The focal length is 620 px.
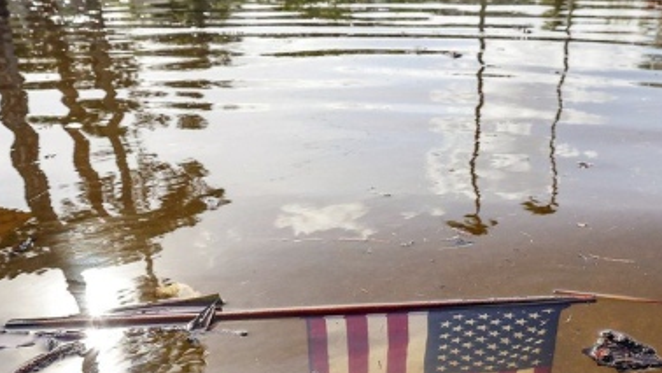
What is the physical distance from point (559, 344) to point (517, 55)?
4.64 m

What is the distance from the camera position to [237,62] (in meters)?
6.00

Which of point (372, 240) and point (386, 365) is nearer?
point (386, 365)

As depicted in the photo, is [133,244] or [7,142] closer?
[133,244]

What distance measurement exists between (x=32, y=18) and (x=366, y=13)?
474cm

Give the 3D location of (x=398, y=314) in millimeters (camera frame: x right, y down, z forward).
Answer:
(220, 410, 1950)

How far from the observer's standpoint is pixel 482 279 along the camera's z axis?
2.16 meters

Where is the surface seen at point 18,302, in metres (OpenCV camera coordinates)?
(-1.04, 0.39, 2.11)

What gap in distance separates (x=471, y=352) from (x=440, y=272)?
0.48 meters

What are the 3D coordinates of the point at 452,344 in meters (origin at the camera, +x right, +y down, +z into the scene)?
(0.37, 0.47, 1.81)

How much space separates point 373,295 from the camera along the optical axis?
2.08 m

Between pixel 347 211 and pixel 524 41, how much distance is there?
477 cm

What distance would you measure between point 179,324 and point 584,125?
2.91m

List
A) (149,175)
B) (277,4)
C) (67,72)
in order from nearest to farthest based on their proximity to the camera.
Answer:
(149,175), (67,72), (277,4)

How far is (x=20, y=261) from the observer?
2.38m

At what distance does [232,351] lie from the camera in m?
1.83

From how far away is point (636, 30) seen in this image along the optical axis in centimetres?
737

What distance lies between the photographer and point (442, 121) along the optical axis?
13.0ft

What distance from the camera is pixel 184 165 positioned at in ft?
11.0

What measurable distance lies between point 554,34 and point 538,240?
544 cm

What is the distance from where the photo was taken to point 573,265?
2.24 meters

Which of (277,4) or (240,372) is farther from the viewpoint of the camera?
(277,4)

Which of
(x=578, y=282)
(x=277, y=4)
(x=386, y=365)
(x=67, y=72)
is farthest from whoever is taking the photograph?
(x=277, y=4)
